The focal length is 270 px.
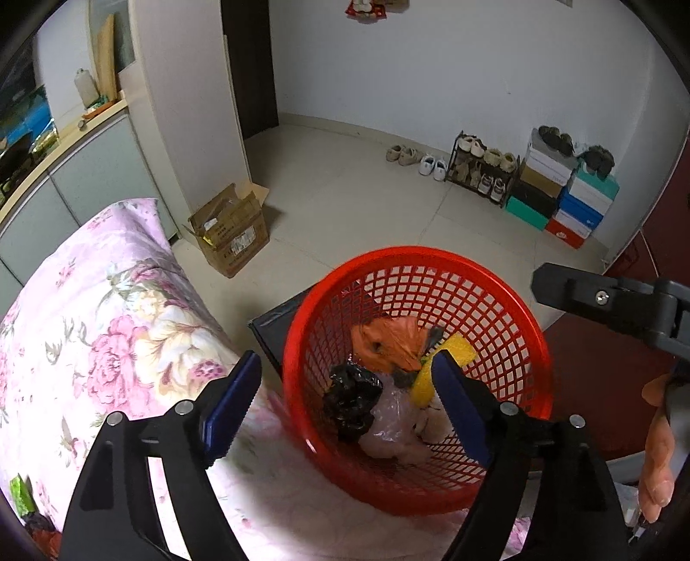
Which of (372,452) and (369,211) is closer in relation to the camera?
(372,452)

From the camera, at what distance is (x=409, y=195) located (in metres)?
1.347

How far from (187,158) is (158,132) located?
0.161m

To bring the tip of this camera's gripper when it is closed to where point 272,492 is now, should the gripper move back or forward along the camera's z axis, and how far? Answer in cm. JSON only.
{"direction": "back", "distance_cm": 2.8}

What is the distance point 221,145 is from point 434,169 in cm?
120.7

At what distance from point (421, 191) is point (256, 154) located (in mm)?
1144

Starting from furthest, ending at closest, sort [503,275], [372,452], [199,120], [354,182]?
1. [354,182]
2. [503,275]
3. [199,120]
4. [372,452]

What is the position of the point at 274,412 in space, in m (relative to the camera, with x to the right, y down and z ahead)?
(-0.043, 0.076, 0.144)

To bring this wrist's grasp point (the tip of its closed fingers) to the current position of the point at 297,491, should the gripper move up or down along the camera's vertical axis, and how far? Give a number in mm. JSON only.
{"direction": "down", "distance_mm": 70}

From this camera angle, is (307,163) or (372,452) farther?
(307,163)

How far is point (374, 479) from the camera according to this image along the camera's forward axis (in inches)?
4.99

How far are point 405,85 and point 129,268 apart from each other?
5.898 feet

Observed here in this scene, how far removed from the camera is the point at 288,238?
1.146 meters

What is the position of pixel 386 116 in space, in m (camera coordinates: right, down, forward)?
(0.293, -1.190, 1.568)

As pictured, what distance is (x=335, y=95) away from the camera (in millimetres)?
1609

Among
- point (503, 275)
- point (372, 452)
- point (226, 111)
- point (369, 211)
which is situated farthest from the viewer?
point (369, 211)

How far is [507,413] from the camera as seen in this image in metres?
0.066

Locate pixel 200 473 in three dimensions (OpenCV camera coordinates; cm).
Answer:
(-3.5, 4.5, 4.5)

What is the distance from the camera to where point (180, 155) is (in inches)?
27.46

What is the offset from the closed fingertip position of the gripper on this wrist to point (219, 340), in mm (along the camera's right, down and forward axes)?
(-90, 4, 44)

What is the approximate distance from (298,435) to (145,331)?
5.18 inches

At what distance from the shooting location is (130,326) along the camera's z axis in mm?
153

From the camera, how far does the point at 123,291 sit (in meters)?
0.170

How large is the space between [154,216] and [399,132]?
1773mm

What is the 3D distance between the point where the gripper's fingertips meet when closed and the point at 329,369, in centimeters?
9.7

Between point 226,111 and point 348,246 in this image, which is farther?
point 348,246

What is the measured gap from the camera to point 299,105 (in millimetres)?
1813
